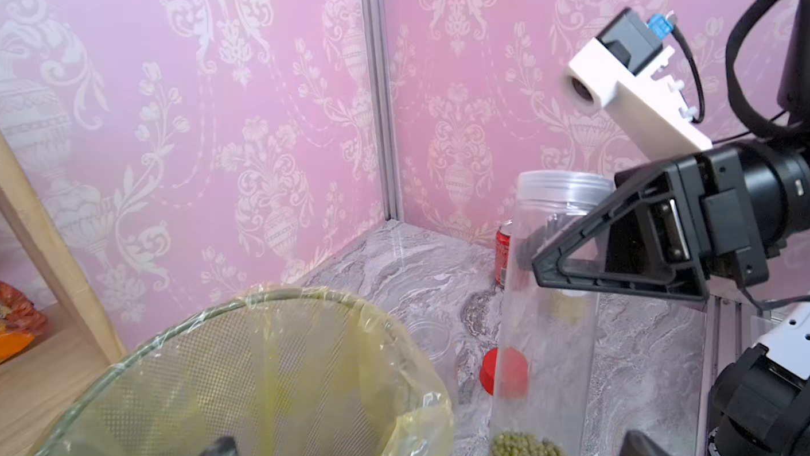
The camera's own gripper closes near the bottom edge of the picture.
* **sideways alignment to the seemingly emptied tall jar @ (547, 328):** 2.6 in to the right.
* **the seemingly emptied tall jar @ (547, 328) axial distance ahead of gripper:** 4.4 in.
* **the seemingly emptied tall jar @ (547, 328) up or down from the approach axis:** Down.
